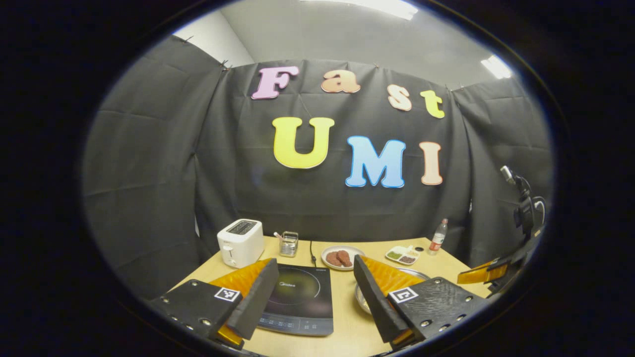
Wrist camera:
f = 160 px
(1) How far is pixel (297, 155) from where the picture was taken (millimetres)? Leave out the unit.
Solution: 882
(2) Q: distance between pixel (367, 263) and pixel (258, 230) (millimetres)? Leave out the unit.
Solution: 630
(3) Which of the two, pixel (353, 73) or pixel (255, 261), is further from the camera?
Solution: pixel (353, 73)
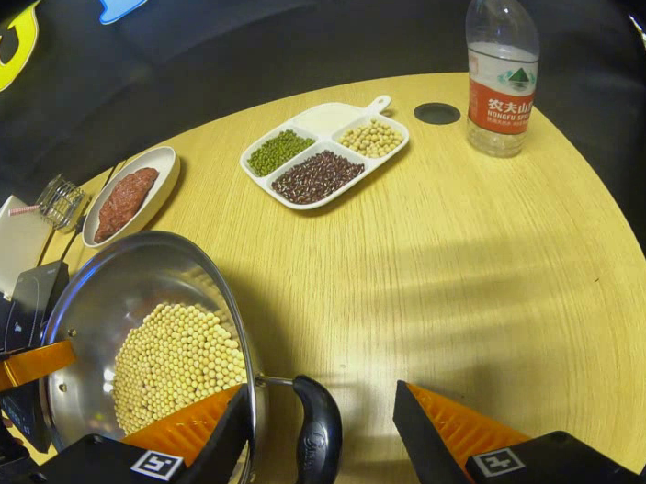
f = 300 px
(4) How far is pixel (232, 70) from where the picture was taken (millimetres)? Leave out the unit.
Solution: 417
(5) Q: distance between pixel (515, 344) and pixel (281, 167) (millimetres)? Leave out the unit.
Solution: 278
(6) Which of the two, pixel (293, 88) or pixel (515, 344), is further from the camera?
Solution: pixel (293, 88)
